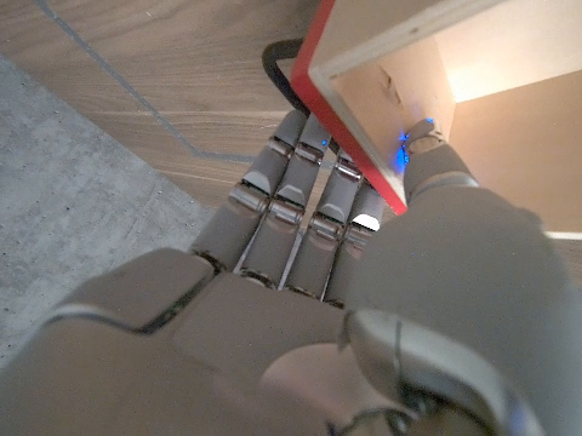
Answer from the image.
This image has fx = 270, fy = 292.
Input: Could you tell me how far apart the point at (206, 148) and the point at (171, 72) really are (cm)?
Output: 14.8
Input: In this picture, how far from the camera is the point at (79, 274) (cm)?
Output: 57.7
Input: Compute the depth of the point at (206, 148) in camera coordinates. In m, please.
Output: 0.466
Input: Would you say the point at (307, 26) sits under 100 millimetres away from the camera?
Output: No.
